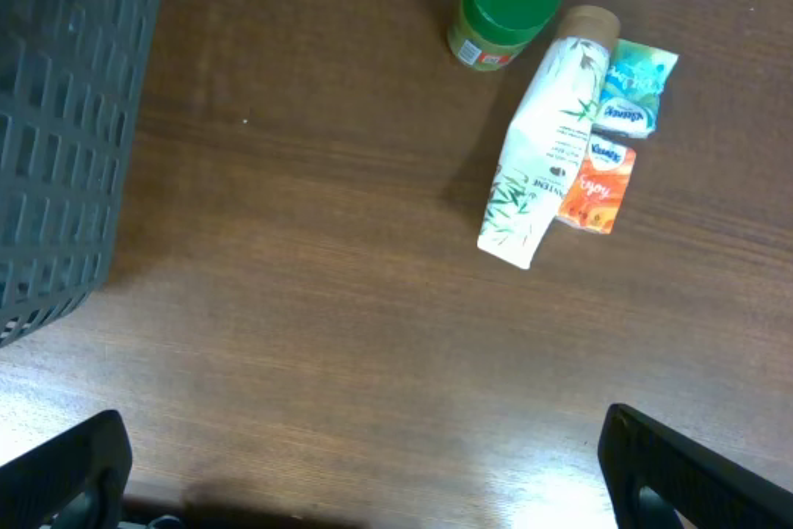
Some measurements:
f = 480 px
| range to the tube at (551, 124) | 0.38 m |
| breadth of the pale green printed plastic packet at (642, 63) | 0.05 m |
| viewer distance to the pale green printed plastic packet at (642, 63) | 0.39 m |
